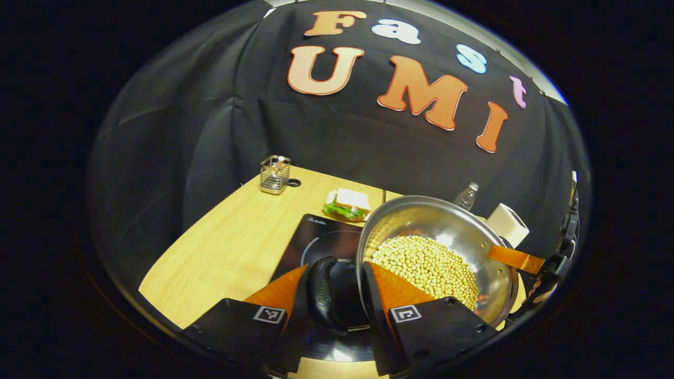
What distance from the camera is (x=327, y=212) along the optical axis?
489 mm

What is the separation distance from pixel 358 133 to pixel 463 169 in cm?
54.3

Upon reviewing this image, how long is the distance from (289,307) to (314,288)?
0.090 ft

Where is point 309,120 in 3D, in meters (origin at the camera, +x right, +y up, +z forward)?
(-0.115, 0.343, 0.668)

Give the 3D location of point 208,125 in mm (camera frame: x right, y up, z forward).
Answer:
(-559, 324, 522)

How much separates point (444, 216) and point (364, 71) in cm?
66.2

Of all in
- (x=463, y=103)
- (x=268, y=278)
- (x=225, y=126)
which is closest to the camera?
(x=268, y=278)

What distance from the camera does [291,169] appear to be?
0.753 metres

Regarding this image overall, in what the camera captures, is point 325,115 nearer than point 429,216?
No

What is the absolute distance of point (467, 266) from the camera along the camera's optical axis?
7.70 inches

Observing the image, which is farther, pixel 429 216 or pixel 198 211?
pixel 198 211

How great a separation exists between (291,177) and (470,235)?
25.19 inches

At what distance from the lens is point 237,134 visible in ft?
2.268

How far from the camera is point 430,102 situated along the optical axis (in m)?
0.525

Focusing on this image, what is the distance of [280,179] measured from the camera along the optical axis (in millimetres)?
511

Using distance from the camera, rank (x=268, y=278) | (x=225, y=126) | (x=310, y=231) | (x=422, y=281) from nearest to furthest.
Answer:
(x=422, y=281) < (x=268, y=278) < (x=310, y=231) < (x=225, y=126)

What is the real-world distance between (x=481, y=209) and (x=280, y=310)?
44.09 inches

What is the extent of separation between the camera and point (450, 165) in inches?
25.40

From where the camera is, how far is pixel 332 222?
1.340 feet

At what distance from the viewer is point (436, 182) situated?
70.7cm

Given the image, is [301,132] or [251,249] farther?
[301,132]

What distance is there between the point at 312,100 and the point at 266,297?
0.740 m

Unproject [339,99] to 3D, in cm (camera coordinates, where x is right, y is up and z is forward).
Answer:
(1.4, 42.5, 60.2)
